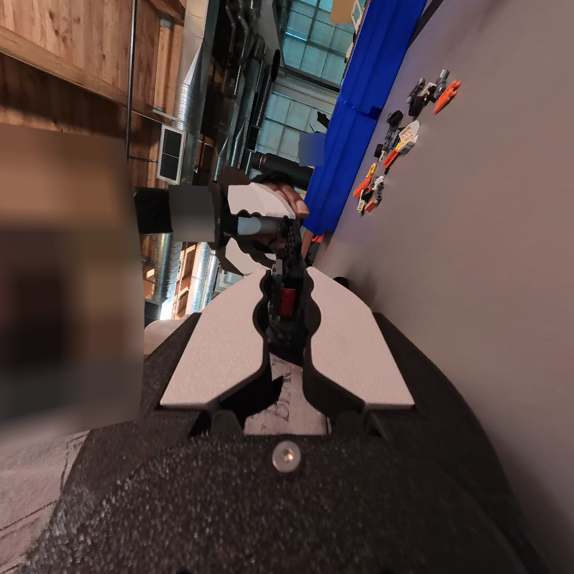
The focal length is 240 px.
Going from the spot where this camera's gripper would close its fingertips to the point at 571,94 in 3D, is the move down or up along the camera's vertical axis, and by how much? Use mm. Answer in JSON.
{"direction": "up", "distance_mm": 85}

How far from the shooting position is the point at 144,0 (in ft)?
9.81

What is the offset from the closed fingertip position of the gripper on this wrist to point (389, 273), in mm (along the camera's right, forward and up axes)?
(104, 101, 5)

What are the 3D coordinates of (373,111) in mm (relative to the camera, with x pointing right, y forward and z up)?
(195, 542, 395)

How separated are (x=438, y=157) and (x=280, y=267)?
0.20 m

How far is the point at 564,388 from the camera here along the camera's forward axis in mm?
84

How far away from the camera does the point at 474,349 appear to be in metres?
0.12

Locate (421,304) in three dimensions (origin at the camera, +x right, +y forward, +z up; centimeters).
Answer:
(9.9, 17.6, -1.3)

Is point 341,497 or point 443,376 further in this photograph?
point 443,376

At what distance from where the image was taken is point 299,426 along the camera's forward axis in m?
0.26

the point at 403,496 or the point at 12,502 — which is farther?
the point at 12,502

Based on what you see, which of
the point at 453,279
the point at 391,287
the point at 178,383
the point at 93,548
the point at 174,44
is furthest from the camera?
the point at 174,44

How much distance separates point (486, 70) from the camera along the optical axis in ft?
0.63

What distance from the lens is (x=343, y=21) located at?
2.53m

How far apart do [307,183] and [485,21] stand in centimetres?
76.6

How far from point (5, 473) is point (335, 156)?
68.0 cm

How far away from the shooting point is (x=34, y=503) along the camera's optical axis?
168mm

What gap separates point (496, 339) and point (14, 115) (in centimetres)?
350.4

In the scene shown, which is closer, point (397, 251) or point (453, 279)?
point (453, 279)

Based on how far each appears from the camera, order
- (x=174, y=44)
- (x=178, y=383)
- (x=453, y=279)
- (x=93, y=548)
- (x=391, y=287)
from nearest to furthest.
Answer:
(x=93, y=548) < (x=178, y=383) < (x=453, y=279) < (x=391, y=287) < (x=174, y=44)

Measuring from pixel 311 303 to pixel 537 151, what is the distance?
0.470ft

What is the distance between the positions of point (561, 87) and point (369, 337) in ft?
0.55

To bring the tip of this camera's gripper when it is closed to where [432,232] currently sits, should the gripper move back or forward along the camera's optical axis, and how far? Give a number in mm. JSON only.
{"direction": "forward", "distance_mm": 48}

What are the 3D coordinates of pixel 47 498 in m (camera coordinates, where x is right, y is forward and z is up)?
(-0.171, 0.172, -0.151)

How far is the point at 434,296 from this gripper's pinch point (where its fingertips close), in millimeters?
105

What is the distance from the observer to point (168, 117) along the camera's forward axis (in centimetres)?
319.8

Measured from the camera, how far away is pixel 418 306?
0.592 ft
